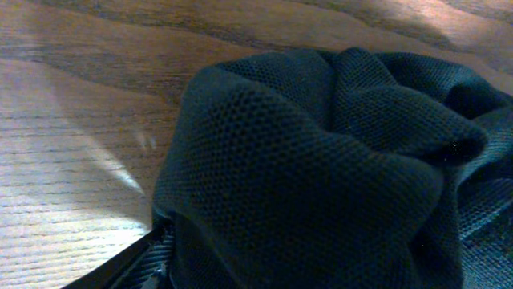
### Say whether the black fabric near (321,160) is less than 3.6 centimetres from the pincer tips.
no

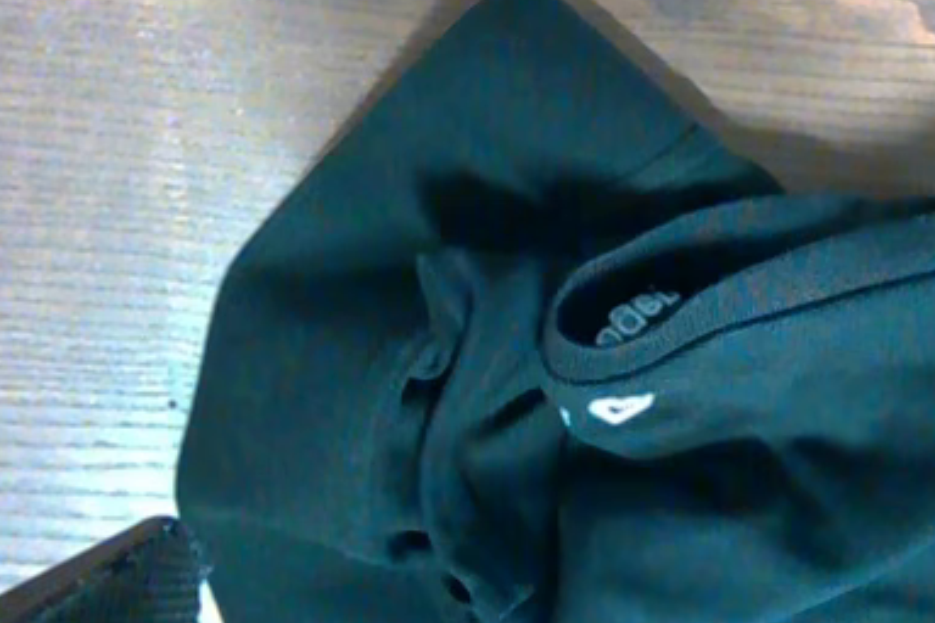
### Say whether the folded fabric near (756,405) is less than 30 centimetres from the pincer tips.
yes

